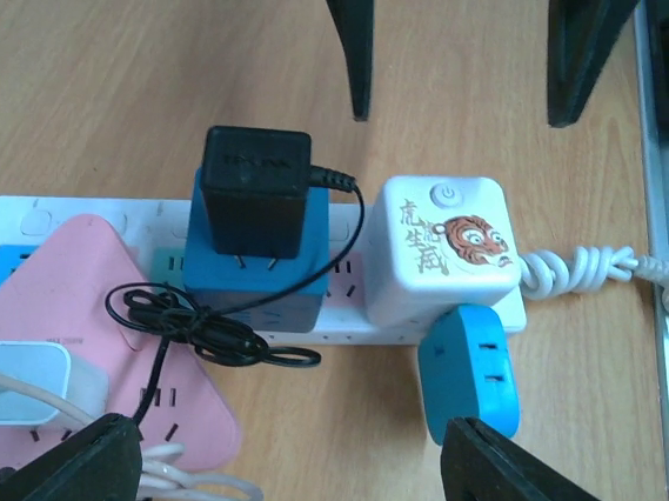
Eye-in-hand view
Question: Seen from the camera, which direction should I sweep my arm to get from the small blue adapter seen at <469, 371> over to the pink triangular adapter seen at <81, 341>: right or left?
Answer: left

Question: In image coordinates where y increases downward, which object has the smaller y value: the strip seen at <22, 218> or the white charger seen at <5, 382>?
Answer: the strip

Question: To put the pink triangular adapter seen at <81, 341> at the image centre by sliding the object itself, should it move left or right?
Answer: right

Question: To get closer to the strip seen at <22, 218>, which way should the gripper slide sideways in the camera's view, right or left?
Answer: left

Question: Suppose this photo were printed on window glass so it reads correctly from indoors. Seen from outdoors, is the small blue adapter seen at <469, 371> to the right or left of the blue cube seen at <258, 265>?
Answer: left

